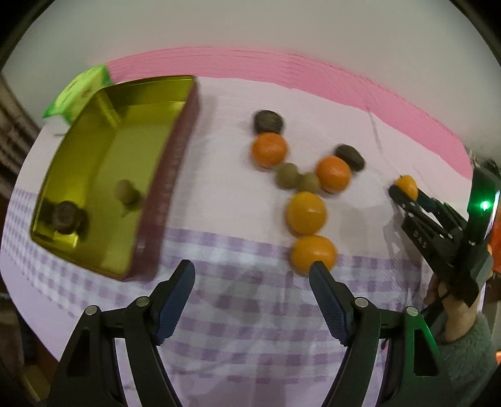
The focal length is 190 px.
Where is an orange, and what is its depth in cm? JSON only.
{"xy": [270, 149], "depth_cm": 18.3}
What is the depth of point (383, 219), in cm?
20.2
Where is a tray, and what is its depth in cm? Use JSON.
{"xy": [133, 130], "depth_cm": 21.0}
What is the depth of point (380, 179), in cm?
22.0
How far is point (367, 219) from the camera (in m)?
0.200
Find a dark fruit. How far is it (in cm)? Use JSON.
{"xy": [345, 151], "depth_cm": 19.3}
